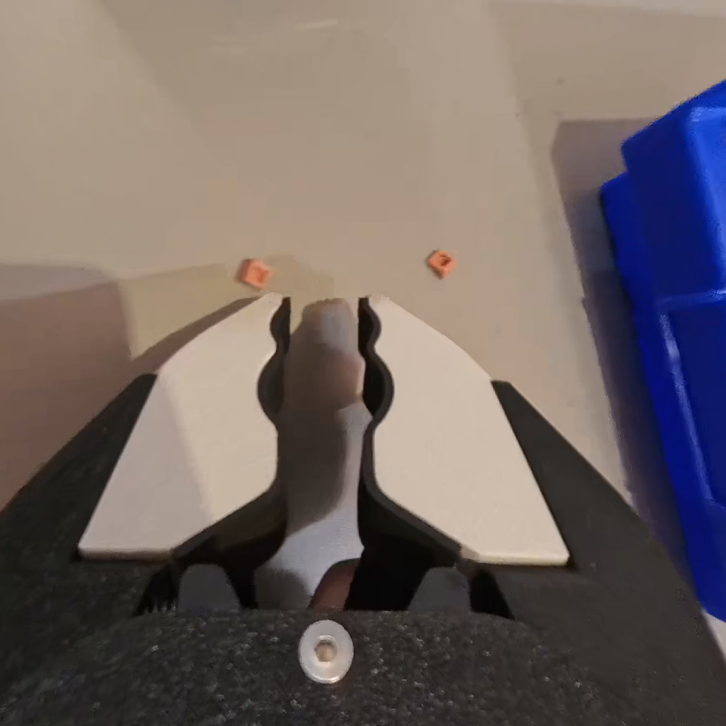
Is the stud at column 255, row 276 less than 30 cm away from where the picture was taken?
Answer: Yes
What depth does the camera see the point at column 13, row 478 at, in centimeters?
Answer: 11.8 cm
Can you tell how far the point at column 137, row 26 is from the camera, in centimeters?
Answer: 13.4 cm
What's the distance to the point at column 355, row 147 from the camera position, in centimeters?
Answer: 16.3 cm
